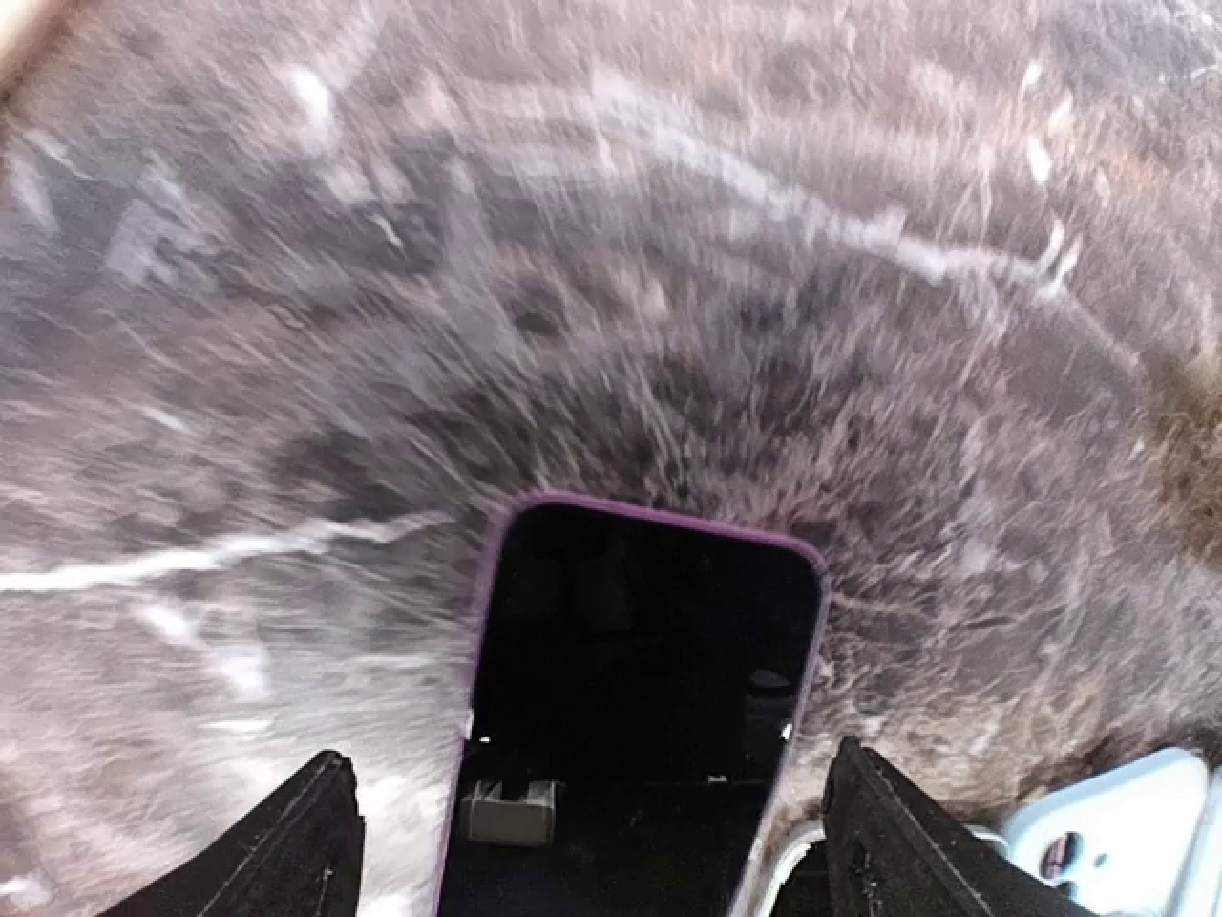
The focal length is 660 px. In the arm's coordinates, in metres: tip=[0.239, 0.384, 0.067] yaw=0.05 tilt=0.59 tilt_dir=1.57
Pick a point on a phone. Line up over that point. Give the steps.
Phone: at (652, 640)
Going straight down, the gripper lands at: (590, 730)
Gap right in the picture: about 0.013 m
Gap up in the picture: about 0.019 m
Picture right, in the arm's axes = (cos(yaw), sin(yaw)) = (cos(0.05), sin(0.05)) = (0.999, 0.050)
Picture up, in the arm's axes = (-sin(yaw), cos(yaw)) = (-0.050, 0.999)
Move = gap right * picture right + gap up * picture up = 0.013 * (0.999, 0.050) + 0.019 * (-0.050, 0.999) = (0.012, 0.020) m
Goal = tip + move = (0.239, 0.384) + (0.012, 0.020) = (0.251, 0.404) m
Length of the move = sqrt(0.012^2 + 0.020^2) = 0.023 m
Lined up before moving (within 0.02 m)? 0.023 >= 0.02, so no
